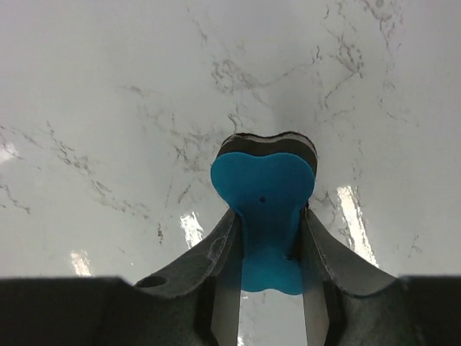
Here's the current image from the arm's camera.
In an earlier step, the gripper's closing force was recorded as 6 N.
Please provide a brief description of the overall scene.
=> A dark gripper is holding a blue-faced object with a darker layer visible along its far edge. Beneath it is a pale surface with grey, marble-like veins and several bright reflections.
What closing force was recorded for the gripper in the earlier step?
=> It was 6 N.
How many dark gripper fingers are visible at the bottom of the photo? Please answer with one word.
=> Two
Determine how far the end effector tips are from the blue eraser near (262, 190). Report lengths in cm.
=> 3.0
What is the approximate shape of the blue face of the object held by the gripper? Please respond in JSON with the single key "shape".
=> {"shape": "hourglass"}
